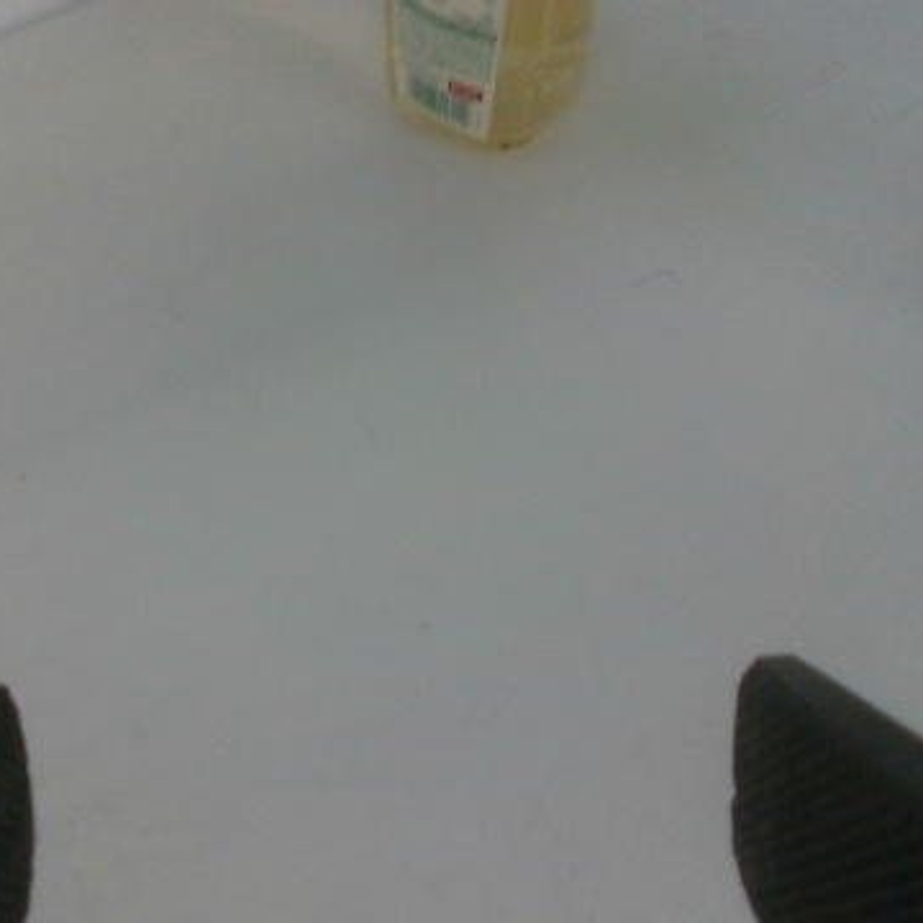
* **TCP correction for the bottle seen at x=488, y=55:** 38 mm to the right, 61 mm up
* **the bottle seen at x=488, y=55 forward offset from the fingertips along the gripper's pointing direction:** 275 mm
